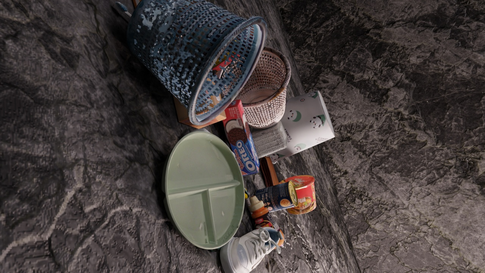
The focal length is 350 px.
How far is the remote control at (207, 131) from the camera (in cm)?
78.8
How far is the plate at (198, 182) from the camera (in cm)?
68.5
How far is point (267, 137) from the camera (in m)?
1.11
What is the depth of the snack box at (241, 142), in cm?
95.5
